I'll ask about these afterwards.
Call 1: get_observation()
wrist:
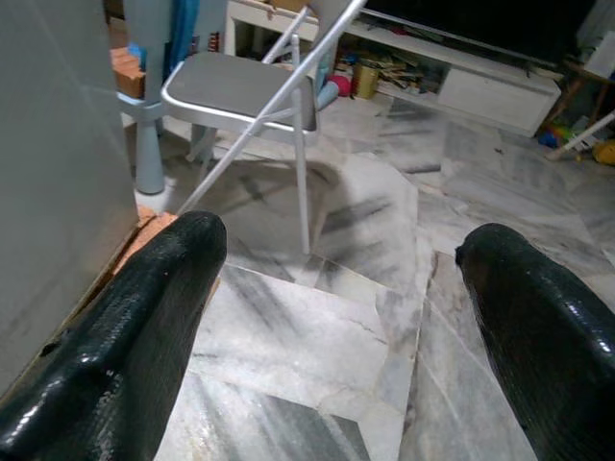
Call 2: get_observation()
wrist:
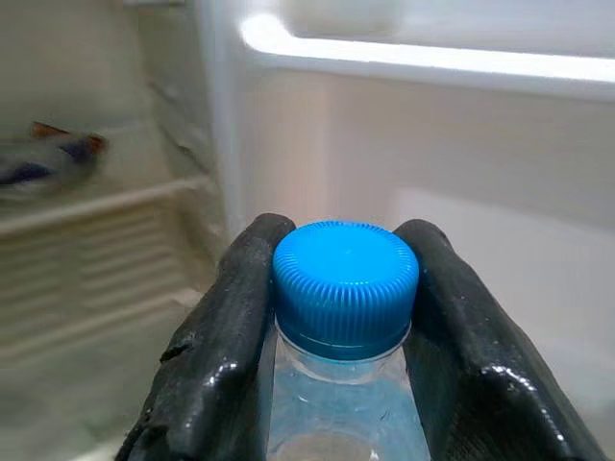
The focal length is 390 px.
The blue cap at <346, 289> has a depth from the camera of 7 cm.
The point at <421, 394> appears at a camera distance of 8 cm.
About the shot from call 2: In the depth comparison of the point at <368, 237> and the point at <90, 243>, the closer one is the point at <368, 237>.
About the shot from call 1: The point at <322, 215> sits 133 cm from the camera.
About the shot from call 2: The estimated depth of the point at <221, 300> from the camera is 7 cm.
